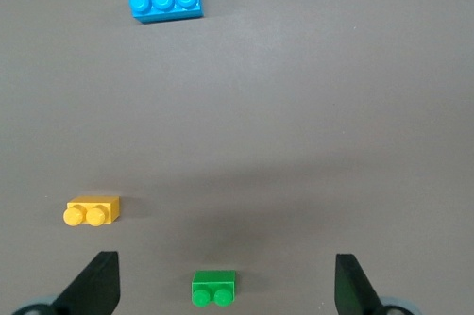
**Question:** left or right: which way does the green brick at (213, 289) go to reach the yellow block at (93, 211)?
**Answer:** left

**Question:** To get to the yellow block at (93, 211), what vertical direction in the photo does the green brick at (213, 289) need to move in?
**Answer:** up

